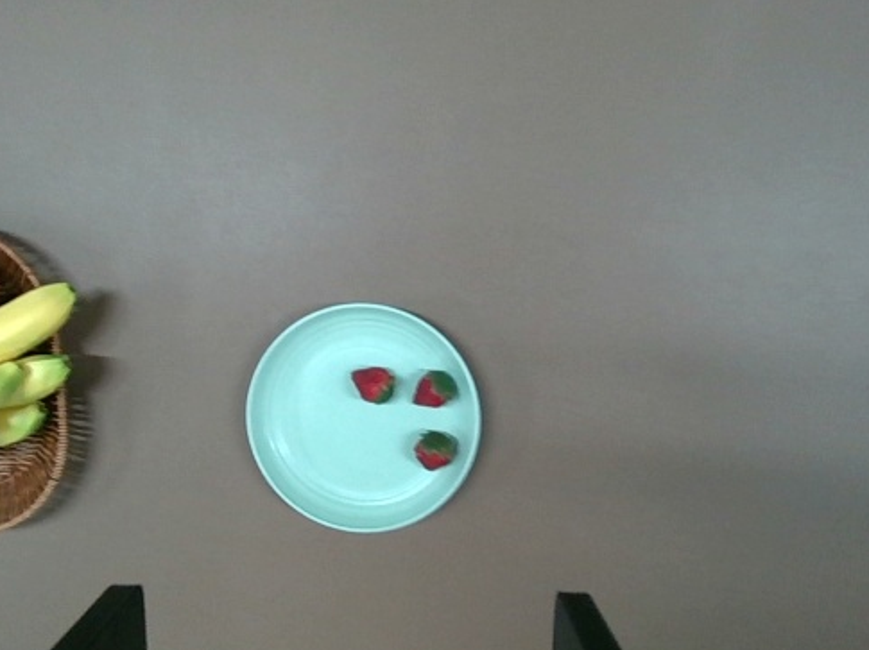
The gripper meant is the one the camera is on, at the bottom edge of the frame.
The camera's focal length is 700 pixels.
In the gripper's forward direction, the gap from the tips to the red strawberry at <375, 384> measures 42 cm.
